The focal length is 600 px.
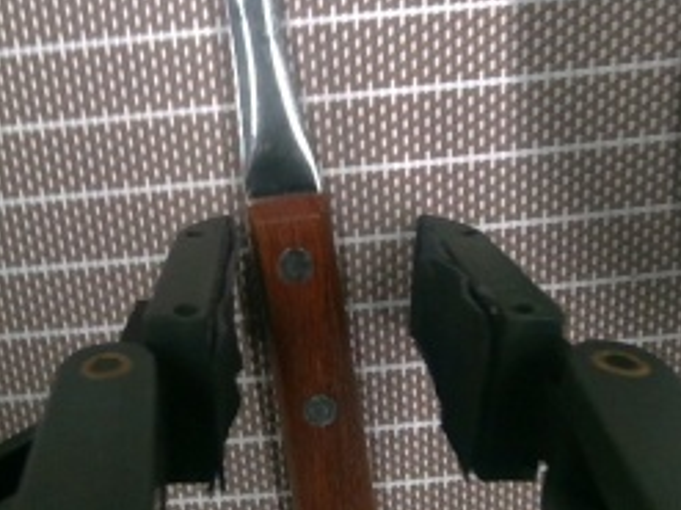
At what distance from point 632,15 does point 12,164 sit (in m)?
0.111

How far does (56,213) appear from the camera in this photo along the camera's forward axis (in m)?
0.104

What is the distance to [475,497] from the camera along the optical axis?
0.131 metres

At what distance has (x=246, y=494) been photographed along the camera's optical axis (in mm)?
126

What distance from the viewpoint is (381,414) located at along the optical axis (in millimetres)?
124

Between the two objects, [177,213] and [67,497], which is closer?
[67,497]

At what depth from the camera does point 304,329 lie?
0.092 meters

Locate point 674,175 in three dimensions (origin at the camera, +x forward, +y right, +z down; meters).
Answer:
(0.116, 0.060, -0.015)

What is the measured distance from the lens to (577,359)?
0.235ft

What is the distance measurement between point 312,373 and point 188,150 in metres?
0.044

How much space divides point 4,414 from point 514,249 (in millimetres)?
105

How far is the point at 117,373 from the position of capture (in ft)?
0.210

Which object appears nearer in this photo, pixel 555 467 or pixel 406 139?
pixel 555 467

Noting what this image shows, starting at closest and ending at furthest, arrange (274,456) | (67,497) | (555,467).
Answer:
(67,497), (555,467), (274,456)

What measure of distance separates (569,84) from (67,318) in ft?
0.333

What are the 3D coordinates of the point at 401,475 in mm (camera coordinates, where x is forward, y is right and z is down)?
(128, 12, 45)

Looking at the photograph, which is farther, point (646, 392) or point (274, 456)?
point (274, 456)

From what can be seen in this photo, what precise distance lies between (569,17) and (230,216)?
68 millimetres

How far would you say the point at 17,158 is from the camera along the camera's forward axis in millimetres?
100

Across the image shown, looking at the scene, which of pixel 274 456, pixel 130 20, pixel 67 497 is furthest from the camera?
pixel 274 456

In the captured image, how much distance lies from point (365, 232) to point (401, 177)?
1.2 cm

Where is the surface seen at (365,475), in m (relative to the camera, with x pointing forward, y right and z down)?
(0.100, 0.004, 0.036)

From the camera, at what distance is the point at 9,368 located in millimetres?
112
